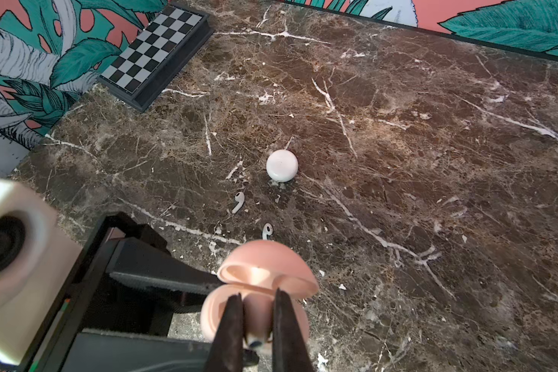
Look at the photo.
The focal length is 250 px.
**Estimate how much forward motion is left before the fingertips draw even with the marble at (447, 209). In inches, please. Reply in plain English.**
In the gripper's forward direction, the gap from the tips to the marble at (447, 209) measures 8.3in.

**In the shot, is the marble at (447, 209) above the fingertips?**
Yes.

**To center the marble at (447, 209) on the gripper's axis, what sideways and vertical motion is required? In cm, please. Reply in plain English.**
The in-plane displacement from the gripper axis to the marble at (447, 209) amounts to 26.1cm to the right and 11.7cm down.

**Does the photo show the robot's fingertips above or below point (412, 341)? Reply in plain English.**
In the photo, the robot's fingertips are above point (412, 341).

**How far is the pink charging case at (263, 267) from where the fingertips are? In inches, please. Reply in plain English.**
Measured at the fingertips, my distance to the pink charging case at (263, 267) is 0.7in.

